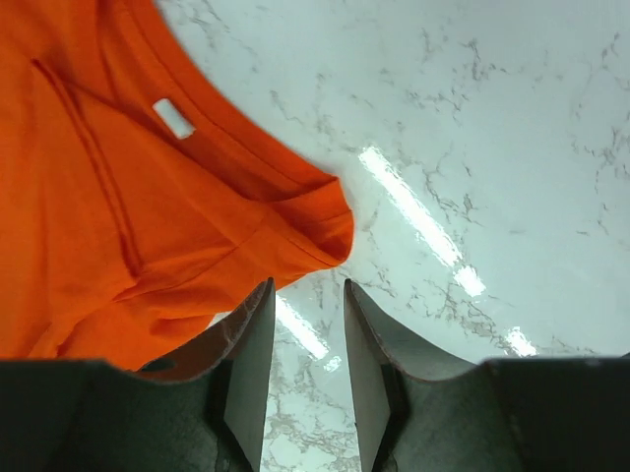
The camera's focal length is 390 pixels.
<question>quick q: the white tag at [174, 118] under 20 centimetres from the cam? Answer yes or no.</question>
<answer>No.</answer>
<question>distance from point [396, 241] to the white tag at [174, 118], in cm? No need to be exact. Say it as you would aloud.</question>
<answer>Seventeen centimetres.</answer>
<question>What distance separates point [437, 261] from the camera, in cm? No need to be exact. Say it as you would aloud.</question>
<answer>Twenty-seven centimetres.</answer>
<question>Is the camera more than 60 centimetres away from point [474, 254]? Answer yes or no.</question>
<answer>No.</answer>
